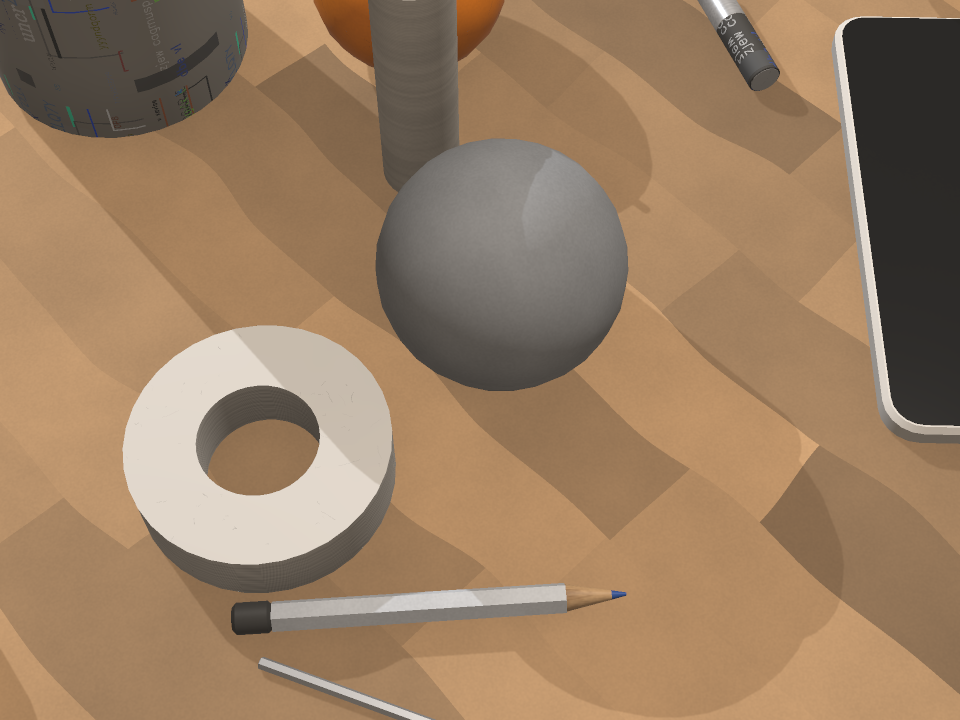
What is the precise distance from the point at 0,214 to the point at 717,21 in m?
0.230

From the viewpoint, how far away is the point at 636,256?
16.87 inches

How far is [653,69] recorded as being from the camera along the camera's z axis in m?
0.465

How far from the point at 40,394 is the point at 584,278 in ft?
0.516

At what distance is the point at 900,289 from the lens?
0.413 m

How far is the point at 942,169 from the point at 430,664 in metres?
0.212

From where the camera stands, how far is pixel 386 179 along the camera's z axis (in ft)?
1.451

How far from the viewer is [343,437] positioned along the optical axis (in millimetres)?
377

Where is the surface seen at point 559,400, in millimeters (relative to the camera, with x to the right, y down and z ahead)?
(22, 11, 404)

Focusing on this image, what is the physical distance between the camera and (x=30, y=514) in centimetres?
38.6

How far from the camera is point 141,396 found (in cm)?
38.3

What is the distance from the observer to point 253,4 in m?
0.479

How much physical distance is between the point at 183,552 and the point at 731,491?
0.473 ft

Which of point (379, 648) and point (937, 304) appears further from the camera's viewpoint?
point (937, 304)

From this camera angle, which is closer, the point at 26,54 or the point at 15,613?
the point at 15,613

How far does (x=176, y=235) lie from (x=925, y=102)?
0.758 ft

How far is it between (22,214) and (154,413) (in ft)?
0.313

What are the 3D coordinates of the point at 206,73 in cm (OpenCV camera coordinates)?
(-8.3, -8.6, 44.0)

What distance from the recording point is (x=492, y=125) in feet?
1.488

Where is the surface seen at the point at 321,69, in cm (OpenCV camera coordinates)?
(-5.1, -9.3, 46.5)

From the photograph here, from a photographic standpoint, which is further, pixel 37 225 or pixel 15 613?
pixel 37 225
